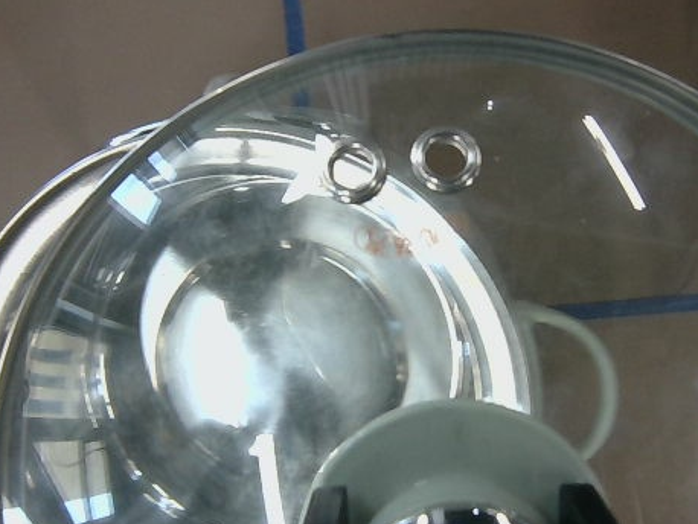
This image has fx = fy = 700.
> Let me know how far beyond the spot at pixel 497,489 the spot at pixel 674,49 sits along the viewing direction. (in cm)
20.6
> The spot at pixel 294,224 and the spot at pixel 44,60: which one is nearer to the camera?
spot at pixel 294,224
> Which of these two is further from the camera: the spot at pixel 102,355, the spot at pixel 438,454?
spot at pixel 102,355
> I'd like the distance from the camera to the spot at pixel 448,250. (in cm)
25.5
